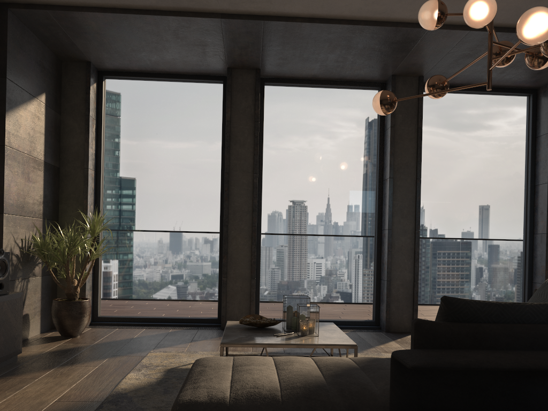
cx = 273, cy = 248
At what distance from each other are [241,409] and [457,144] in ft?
16.5

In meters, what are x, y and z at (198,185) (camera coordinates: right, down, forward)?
(-0.91, -0.76, 5.69)

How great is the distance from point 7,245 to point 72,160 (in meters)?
1.48

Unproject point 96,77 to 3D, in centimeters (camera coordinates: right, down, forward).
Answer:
(-208, -200, 553)

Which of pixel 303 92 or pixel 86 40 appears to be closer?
pixel 86 40

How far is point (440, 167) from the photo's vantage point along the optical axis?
19.2ft

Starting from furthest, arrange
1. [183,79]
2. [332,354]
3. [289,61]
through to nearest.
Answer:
1. [183,79]
2. [289,61]
3. [332,354]

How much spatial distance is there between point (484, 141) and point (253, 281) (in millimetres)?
3352

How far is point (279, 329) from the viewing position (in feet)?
12.2

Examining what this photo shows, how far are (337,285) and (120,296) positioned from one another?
2.63 m

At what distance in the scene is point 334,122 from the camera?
19.0 feet

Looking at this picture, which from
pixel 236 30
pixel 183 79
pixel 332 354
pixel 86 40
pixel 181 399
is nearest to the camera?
pixel 181 399

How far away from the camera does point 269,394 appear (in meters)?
1.96

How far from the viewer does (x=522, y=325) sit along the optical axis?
6.26 ft

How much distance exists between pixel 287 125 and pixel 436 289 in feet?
8.95

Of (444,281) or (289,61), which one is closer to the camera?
(289,61)

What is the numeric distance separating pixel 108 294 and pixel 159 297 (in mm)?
608

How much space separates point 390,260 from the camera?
18.1ft

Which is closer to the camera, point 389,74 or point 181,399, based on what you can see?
point 181,399

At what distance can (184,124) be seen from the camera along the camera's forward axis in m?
5.68

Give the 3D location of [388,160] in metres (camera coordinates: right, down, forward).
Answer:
(1.35, -1.04, 5.55)

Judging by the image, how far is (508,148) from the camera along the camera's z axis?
5891mm

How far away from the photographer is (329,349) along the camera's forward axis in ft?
14.9
